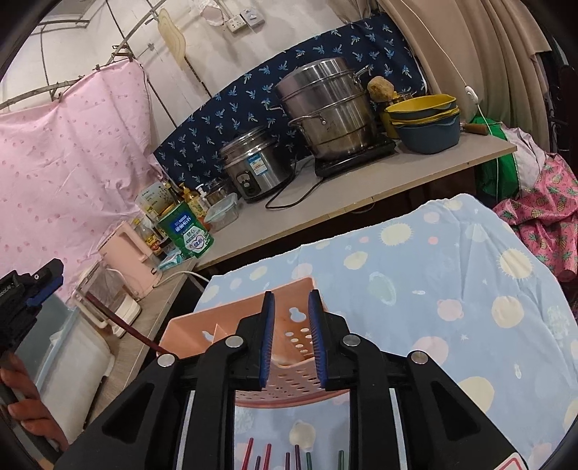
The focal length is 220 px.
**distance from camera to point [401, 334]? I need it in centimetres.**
About 23.8 centimeters

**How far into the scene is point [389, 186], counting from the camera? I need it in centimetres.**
About 48.7 centimeters

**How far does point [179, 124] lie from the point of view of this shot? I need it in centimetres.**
About 104.6 centimeters

